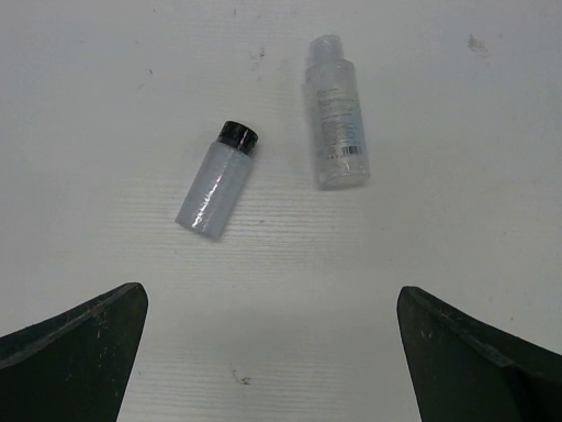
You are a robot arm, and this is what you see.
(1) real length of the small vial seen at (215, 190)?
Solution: 3.5 inches
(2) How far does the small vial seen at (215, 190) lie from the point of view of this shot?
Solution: 12.8 inches
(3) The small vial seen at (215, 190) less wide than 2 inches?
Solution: yes
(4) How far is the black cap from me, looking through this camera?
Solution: 13.0 inches
